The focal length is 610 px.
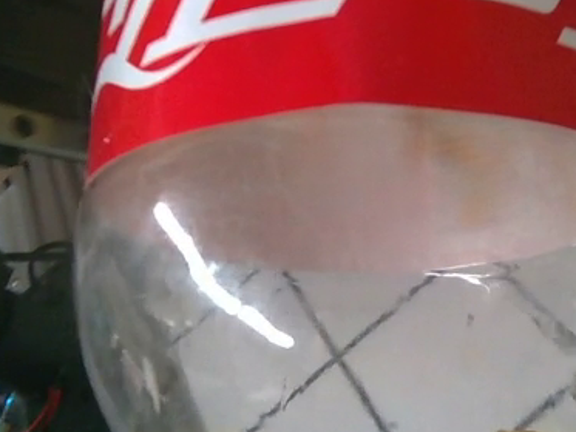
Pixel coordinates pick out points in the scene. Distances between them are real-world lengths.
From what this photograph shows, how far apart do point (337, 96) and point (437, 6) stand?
1.4 centimetres

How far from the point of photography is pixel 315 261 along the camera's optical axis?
2.71 inches

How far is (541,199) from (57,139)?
142mm

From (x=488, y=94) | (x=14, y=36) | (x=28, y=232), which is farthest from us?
(x=28, y=232)

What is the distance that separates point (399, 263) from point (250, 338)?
0.73 inches

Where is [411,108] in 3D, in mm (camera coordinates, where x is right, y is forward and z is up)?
(13, 62, 11)

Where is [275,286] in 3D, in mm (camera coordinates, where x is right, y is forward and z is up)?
(-1, 69, -8)

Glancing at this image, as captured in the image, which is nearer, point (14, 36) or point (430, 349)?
point (430, 349)

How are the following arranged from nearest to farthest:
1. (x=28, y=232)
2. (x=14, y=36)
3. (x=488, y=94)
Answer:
(x=488, y=94), (x=14, y=36), (x=28, y=232)

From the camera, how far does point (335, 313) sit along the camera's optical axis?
0.066 metres

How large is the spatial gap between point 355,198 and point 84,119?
0.132 m

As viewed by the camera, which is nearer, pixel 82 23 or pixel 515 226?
pixel 515 226

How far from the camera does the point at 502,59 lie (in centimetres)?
6.2

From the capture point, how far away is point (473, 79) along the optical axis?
6.2 centimetres

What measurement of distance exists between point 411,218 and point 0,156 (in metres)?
0.137

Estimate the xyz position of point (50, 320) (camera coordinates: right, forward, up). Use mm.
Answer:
(-166, 447, -74)

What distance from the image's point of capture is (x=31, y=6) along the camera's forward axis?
0.534 ft

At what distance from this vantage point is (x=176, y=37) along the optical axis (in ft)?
0.227

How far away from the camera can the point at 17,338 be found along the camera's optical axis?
423 millimetres

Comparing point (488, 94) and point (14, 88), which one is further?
point (14, 88)

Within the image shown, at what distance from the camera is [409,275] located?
66 mm

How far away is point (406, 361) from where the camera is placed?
0.209 feet
